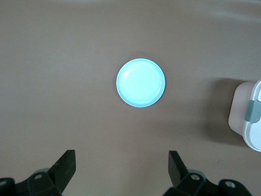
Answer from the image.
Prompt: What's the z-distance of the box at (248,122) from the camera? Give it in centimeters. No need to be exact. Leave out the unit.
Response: 47

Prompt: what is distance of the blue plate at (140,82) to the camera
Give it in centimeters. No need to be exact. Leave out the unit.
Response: 62

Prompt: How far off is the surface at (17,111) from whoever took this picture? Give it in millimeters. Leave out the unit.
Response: 657

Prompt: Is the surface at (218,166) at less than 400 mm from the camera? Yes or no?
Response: no

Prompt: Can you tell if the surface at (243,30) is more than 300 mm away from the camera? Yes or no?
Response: yes

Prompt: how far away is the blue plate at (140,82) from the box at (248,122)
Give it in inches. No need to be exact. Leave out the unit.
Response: 15

